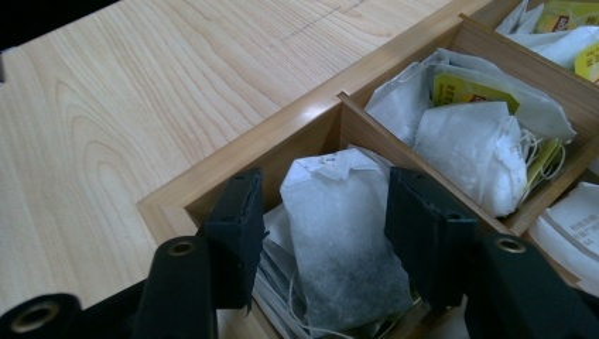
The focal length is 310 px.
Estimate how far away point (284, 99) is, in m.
0.213
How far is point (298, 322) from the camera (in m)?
0.095
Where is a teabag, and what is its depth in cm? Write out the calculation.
Position in the image: (335, 184)
Endpoints: (293, 249), (383, 232)
Size in the image = sqrt((383 - 293)^2 + (249 - 232)^2) = 92 px
Physical size: about 3.1 cm
Depth = focal length * physical size / size in the image = 310 * 3.1 / 92 = 10.4 cm
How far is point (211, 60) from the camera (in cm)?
23.9
